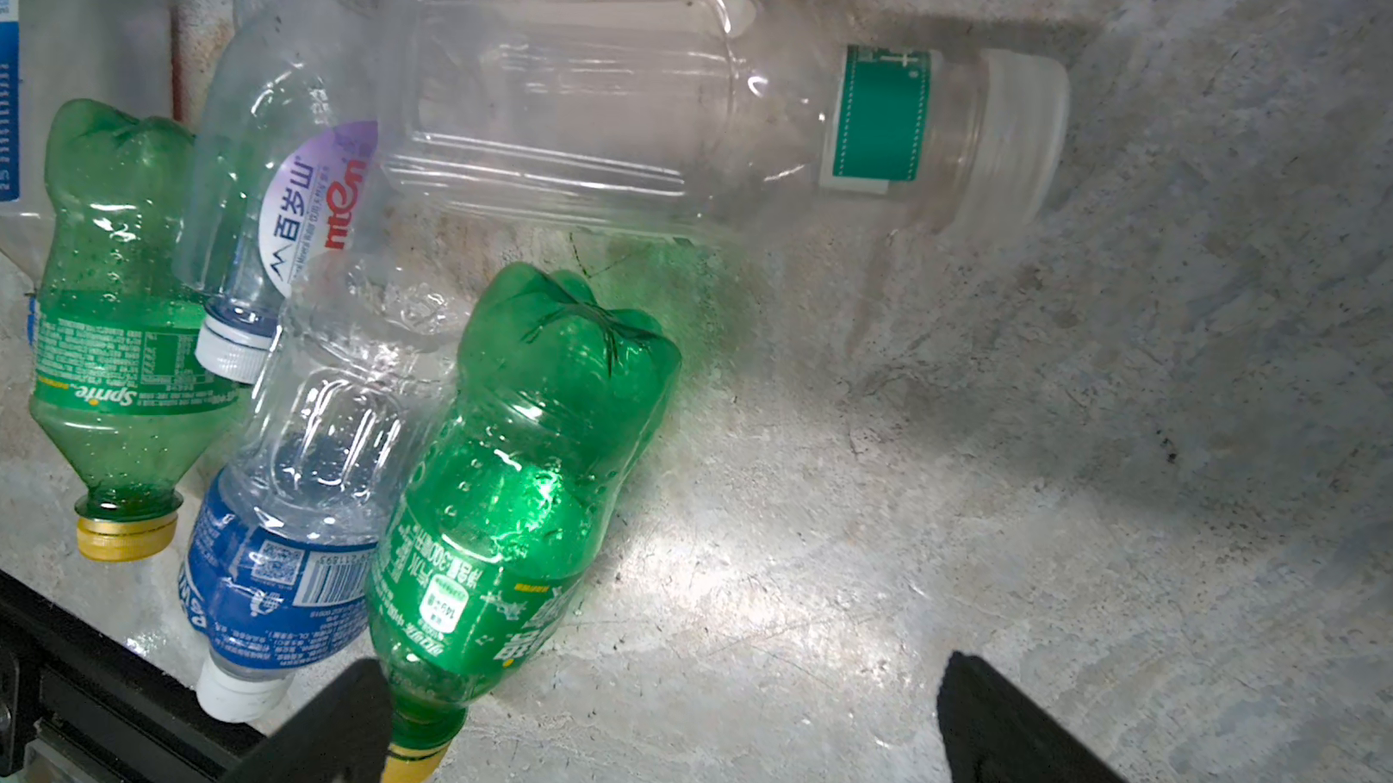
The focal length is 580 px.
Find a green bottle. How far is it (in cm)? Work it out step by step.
Location: (528, 494)
Opposite edges: (404, 494), (582, 579)
Size in the image = sqrt((582 - 404)^2 + (579 - 494)^2) = 197 px
Physical size: about 5.4 cm
Distance = focal length * physical size / size in the image = 580 * 5.4 / 197 = 15.9 cm
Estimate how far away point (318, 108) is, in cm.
17.9
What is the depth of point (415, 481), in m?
0.16
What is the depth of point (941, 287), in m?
0.17
